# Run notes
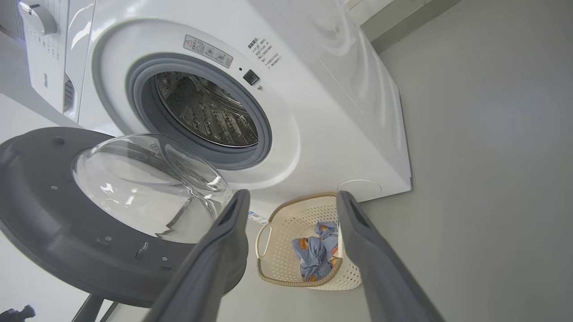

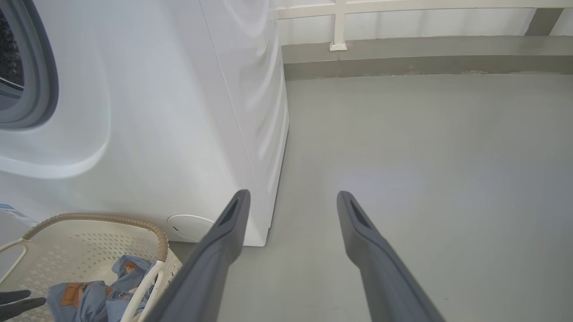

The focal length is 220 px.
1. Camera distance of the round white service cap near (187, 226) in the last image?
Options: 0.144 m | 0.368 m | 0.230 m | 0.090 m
0.368 m
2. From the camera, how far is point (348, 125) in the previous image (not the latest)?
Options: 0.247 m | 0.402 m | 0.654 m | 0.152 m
0.402 m
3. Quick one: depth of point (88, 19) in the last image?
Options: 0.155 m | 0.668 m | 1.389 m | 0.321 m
0.155 m
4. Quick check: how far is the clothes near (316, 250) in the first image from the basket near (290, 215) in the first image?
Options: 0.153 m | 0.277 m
0.153 m
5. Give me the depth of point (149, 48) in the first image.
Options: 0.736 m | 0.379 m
0.379 m
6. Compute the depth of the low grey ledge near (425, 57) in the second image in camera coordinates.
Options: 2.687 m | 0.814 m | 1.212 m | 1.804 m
0.814 m
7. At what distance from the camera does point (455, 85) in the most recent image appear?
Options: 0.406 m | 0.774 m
0.774 m
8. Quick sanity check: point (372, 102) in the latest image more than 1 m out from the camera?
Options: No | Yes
No
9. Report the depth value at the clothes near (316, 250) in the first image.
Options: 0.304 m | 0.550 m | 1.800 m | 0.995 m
0.550 m
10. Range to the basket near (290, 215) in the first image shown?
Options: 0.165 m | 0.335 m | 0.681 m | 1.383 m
0.681 m
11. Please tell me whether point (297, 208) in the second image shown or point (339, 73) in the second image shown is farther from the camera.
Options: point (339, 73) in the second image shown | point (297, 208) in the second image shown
point (339, 73) in the second image shown
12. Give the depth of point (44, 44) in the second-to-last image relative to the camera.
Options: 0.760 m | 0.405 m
0.405 m
